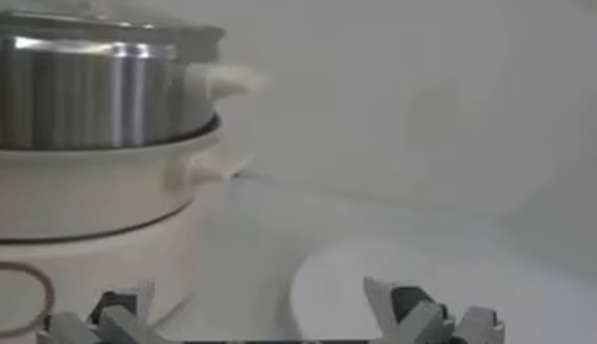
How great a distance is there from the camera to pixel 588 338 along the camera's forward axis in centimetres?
47.7

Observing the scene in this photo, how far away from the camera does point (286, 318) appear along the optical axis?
43.3 cm

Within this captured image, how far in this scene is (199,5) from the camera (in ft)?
2.373

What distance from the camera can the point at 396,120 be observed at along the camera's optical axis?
28.98 inches

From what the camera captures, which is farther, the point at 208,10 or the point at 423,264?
the point at 208,10

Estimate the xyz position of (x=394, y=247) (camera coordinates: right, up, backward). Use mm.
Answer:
(103, -83, -598)

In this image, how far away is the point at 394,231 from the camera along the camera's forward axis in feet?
2.146

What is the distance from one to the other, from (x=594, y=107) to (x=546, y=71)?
7.6cm

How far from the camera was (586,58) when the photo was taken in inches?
27.62

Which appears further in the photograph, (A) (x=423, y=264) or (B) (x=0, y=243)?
(A) (x=423, y=264)

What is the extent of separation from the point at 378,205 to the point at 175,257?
1.320ft

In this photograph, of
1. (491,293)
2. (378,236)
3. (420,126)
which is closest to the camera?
(491,293)

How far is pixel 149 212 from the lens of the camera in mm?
342

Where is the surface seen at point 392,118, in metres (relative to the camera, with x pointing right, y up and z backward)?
(0.124, 0.072, -0.736)

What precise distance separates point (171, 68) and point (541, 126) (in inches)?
21.89

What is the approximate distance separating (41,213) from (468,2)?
58.9cm

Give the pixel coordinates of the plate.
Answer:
(394,283)

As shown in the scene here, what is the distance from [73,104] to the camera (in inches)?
11.21
